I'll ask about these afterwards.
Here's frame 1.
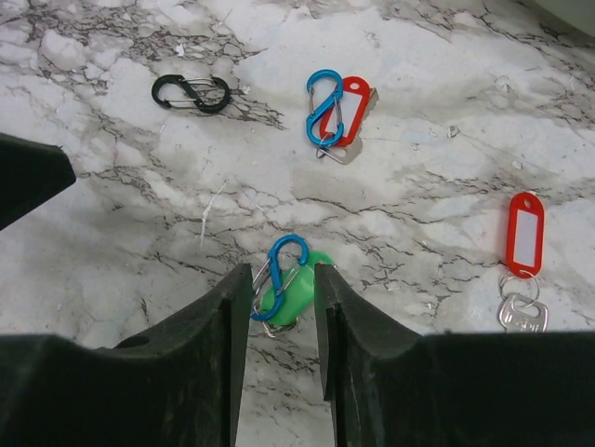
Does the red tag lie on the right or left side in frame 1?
Right
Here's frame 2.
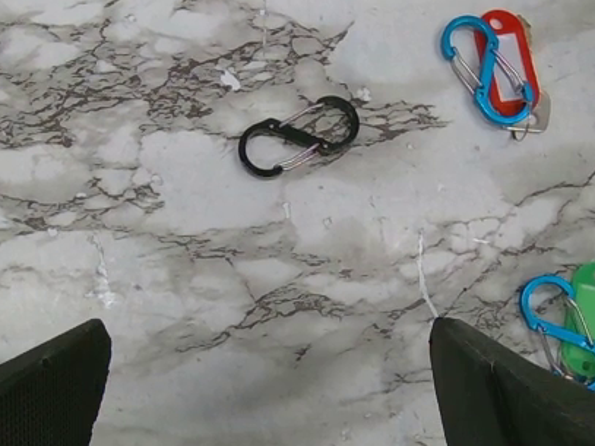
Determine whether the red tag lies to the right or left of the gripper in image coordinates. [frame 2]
Right
